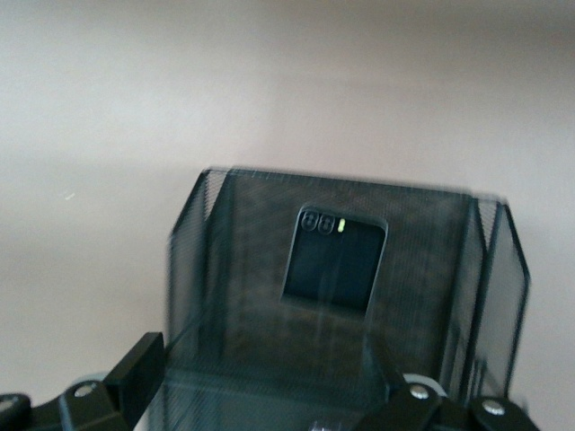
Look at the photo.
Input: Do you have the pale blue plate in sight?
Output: no
